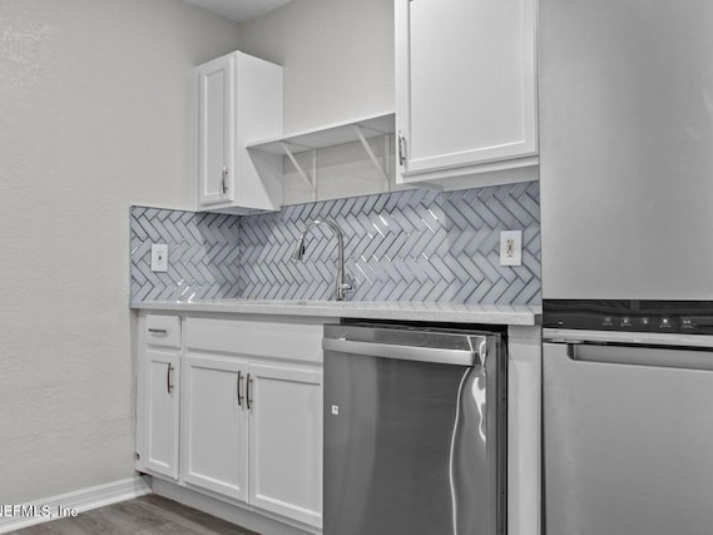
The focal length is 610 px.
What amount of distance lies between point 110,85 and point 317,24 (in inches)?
42.6

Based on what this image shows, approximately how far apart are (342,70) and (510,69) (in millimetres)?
1199

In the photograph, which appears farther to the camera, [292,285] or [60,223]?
[292,285]

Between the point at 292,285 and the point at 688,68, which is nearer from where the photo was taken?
the point at 688,68

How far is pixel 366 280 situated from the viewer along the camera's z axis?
2914mm

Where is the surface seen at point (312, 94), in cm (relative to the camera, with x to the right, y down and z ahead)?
(-23, -90, 317)

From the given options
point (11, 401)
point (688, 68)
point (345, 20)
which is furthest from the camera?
point (345, 20)

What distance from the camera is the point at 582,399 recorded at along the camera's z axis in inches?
61.2

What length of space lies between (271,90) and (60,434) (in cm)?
198

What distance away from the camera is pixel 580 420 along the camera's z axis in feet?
5.10

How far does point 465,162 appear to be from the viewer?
2.17 metres

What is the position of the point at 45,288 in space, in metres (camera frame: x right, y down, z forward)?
(-1.38, 0.09, 2.70)

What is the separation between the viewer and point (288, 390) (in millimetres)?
2280

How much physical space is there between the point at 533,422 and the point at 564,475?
161 millimetres

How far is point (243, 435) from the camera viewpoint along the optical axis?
2.43m

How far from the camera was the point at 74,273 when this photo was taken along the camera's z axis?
9.18 ft

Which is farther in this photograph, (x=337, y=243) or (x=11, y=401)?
(x=337, y=243)

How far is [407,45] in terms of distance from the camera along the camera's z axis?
7.60ft

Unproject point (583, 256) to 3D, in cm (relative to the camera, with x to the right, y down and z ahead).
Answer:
(57, -3, 155)

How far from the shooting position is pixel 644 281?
1.46 metres

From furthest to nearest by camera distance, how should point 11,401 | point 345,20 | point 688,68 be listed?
point 345,20, point 11,401, point 688,68

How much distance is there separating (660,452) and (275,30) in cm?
285

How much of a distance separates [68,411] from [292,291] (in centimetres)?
121
